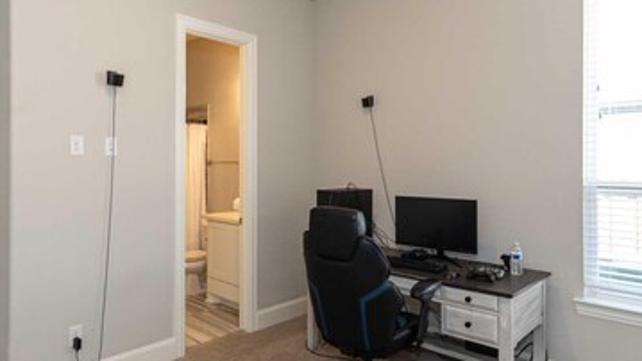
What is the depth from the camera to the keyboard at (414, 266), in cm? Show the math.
Edges: (389, 263), (448, 268)
Physical size parallel to the image plane ≈ 36.5 cm
Size in the image = √((448 − 389)² + (268 − 263)²) = 59 px
Focal length ≈ 480 px
Depth = focal length × physical size / size in the image = 480 × 36.5 / 59 = 296.9 cm
